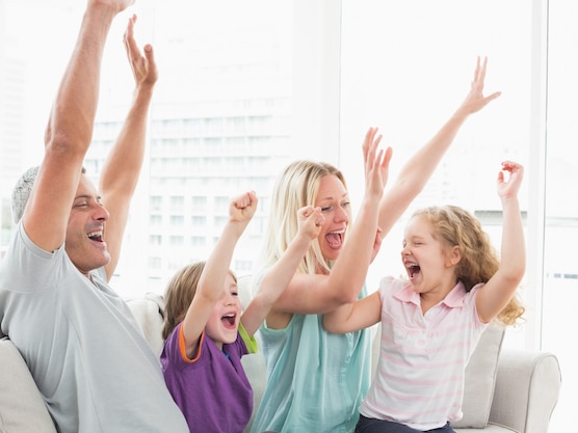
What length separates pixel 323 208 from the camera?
2.27 m

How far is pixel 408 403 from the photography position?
2.17 m

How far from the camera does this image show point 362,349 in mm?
2305

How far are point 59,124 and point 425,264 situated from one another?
112 centimetres

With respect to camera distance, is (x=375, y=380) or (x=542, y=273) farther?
(x=542, y=273)

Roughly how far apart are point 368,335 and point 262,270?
1.36 ft

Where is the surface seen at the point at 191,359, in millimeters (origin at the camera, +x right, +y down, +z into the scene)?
(-254, 374, 2018)

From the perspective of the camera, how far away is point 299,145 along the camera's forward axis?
4070 mm

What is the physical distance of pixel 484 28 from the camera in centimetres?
372

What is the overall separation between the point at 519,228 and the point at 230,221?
0.82 m

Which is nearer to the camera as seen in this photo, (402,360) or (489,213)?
(402,360)

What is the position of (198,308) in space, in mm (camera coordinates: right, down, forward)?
(-229, 233, 1948)

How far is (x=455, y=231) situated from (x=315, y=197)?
43 centimetres

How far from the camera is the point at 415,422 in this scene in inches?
84.6

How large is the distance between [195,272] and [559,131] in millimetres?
2123

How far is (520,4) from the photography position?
11.9 ft

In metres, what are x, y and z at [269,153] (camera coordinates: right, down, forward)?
(-0.11, -0.36, 4.41)

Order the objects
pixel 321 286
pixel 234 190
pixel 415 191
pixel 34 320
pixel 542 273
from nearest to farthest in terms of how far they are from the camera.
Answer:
1. pixel 34 320
2. pixel 321 286
3. pixel 415 191
4. pixel 542 273
5. pixel 234 190

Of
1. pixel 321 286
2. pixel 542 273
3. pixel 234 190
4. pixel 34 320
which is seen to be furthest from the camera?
pixel 234 190

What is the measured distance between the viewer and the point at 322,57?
408 cm

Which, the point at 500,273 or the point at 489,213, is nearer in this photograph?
the point at 500,273

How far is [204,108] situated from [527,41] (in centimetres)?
191

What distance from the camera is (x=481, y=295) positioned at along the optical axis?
87.4 inches
